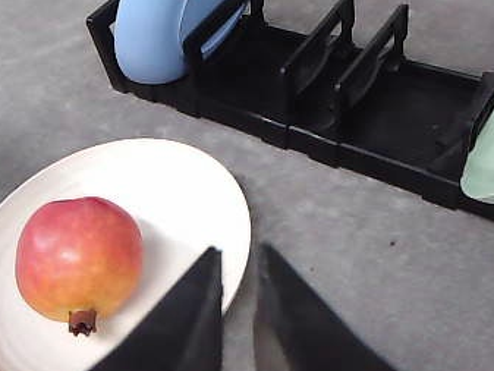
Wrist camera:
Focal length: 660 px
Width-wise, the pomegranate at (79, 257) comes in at 0.079m.
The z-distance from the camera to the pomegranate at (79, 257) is 0.397m.
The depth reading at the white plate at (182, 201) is 0.483m.
